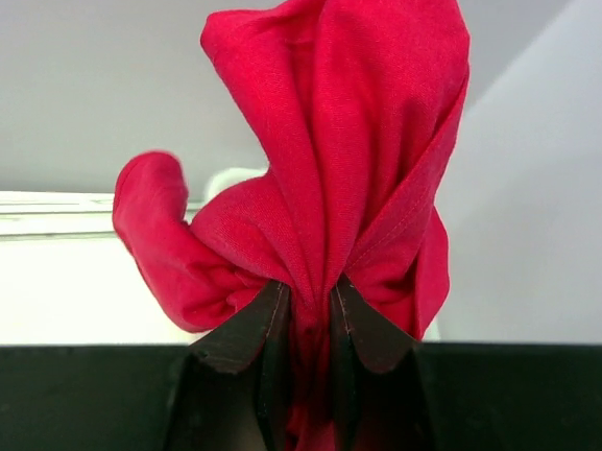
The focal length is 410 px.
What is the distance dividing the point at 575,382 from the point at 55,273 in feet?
1.758

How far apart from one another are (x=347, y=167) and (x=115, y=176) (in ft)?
1.428

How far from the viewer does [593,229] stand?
343 mm

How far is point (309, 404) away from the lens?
11.3cm

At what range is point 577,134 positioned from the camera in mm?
348

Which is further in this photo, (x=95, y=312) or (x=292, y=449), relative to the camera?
(x=95, y=312)

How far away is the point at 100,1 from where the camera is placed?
10.84 inches

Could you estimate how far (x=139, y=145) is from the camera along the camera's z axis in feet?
1.423

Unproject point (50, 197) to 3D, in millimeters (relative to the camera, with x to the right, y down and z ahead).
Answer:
(-304, -34, 500)

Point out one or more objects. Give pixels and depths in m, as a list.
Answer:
- red cloth (344, 160): 0.116 m

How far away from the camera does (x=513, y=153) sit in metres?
0.412

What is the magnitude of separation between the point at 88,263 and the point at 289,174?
0.449m

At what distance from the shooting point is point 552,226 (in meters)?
0.378

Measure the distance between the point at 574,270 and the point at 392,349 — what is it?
0.367m

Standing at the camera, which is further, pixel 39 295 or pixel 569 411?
pixel 39 295

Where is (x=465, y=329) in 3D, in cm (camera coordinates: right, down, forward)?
(19.9, 12.5, 49.1)

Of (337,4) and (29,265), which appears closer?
(337,4)

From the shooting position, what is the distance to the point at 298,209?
115 millimetres
